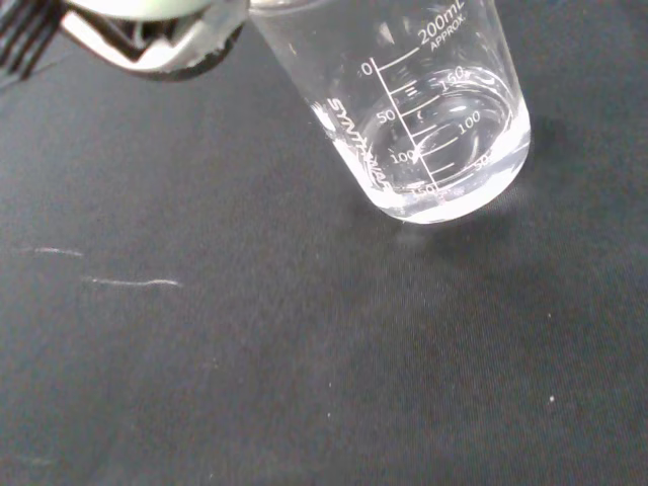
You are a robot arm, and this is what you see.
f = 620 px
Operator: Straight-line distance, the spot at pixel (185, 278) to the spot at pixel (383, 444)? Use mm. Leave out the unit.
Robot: 125
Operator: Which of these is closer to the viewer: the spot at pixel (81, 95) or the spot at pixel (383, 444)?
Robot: spot at pixel (383, 444)
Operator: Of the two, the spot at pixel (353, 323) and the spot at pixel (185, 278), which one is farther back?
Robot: spot at pixel (185, 278)
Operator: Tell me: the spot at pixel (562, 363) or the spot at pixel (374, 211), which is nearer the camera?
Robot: spot at pixel (562, 363)
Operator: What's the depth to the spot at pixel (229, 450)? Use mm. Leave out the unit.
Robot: 209
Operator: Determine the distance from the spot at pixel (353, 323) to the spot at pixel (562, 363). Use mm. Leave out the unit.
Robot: 70
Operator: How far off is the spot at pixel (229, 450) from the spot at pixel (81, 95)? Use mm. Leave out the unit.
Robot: 321
